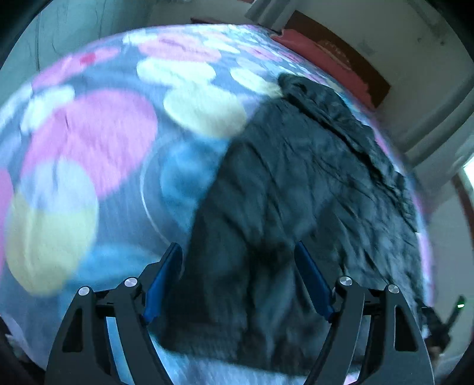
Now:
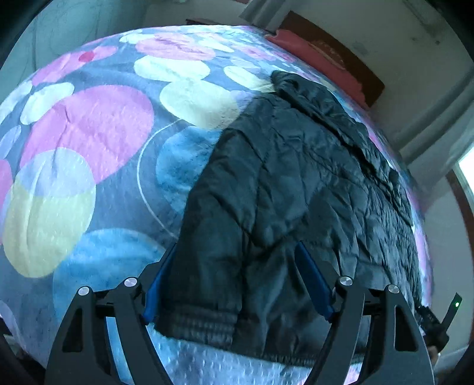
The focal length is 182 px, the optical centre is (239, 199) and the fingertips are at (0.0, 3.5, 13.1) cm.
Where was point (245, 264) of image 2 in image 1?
[253, 281]
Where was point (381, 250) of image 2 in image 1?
[386, 261]
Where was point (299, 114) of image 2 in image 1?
[307, 120]
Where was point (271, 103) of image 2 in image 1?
[280, 109]
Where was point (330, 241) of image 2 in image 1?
[337, 255]
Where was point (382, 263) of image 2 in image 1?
[387, 274]
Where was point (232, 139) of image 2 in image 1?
[239, 151]
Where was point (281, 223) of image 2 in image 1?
[288, 238]
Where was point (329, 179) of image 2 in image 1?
[337, 189]
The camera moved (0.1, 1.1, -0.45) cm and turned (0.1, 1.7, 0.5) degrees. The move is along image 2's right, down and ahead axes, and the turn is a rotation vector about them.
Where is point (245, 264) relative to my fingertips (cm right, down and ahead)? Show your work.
In image 1: (253, 281)
Lens distortion: too large to triangulate
Depth ≈ 11.2 cm
Right of the camera ≈ 0.4 cm
Down from the camera ≈ 4.2 cm
From the fingertips = (right, down, depth) − fingertips = (0.4, 4.2, 11.2) − (0.0, 3.5, 13.1) = (0.4, 0.7, -1.9) cm
If I closed now, would that point be between the fingertips? yes
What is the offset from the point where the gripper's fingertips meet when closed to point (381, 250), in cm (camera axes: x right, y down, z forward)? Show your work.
In image 1: (386, 261)
Lens distortion: too large to triangulate
Depth ≈ 17.6 cm
Right of the camera ≈ 18.5 cm
Down from the camera ≈ 6.7 cm
From the fingertips = (right, down, depth) − fingertips = (18.5, 6.7, 17.6) − (0.0, 3.5, 13.1) = (18.5, 3.2, 4.5) cm
If I closed now, would that point be between the fingertips? no
